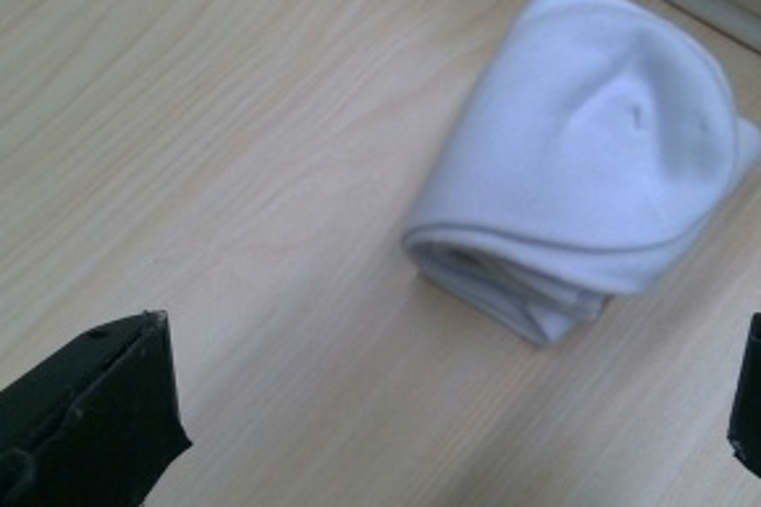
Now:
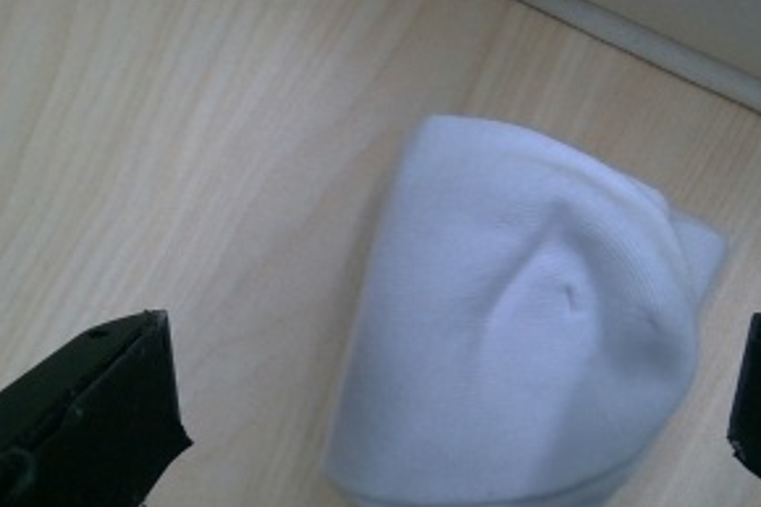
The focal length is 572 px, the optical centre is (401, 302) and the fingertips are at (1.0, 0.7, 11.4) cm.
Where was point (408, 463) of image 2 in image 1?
[488, 195]
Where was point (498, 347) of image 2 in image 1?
[576, 143]
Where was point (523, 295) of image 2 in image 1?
[600, 108]
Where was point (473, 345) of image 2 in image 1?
[558, 131]
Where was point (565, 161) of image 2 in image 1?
[646, 15]
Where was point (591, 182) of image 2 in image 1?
[666, 28]
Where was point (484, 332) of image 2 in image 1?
[567, 125]
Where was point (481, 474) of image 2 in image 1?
[546, 219]
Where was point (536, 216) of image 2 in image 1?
[622, 41]
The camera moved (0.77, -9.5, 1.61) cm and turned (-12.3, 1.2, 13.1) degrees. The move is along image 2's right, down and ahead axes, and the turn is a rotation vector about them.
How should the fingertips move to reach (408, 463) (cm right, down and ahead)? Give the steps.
Match in image 1: (488, 195)
Lens distortion: small
Without the rotation = (488, 195) rotated by (12.3, -1.2, -13.1) degrees = (439, 45)
Disparity in y = 45 - 463 = -418 px
Pixels from centre = 45 - 302 = -257 px
Depth = (focal length · move down - pixels from centre · move ahead) / disparity = (572 · (-9.5) - (-257) · 1.61) / (-418) = (-5434 - (-413.77)) / (-418) = -5020.23 / (-418) = 12.0 cm
Right of the camera = (x - centre x) · depth / focal length = (408 - 401) · 12.0 / 572 = 0.1 cm
Down from the camera = (y - centre y) · depth / focal length = (463 - 302) · 12.0 / 572 = 3.4 cm
Offset = (right, down, depth) - fingertips = (0.1, 3.4, 12.0) - (1.0, 0.7, 11.4) = (-0.9, 2.7, 0.6) cm
Between the fingers? no
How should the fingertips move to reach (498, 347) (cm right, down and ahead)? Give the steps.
Match in image 1: (576, 143)
Lens distortion: small
Without the rotation = (576, 143) rotated by (12.3, -1.2, -13.1) degrees = (520, -37)
Disparity in y = -37 - 347 = -384 px
Pixels from centre = -37 - 302 = -339 px
Depth = (focal length · move down - pixels from centre · move ahead) / disparity = (572 · (-9.5) - (-339) · 1.61) / (-384) = (-5434 - (-545.79)) / (-384) = -4888.21 / (-384) = 12.7 cm
Right of the camera = (x - centre x) · depth / focal length = (498 - 401) · 12.7 / 572 = 2.2 cm
Down from the camera = (y - centre y) · depth / focal length = (347 - 302) · 12.7 / 572 = 1.0 cm
Offset = (right, down, depth) - fingertips = (2.2, 1.0, 12.7) - (1.0, 0.7, 11.4) = (1.2, 0.3, 1.3) cm
Between the fingers? maybe
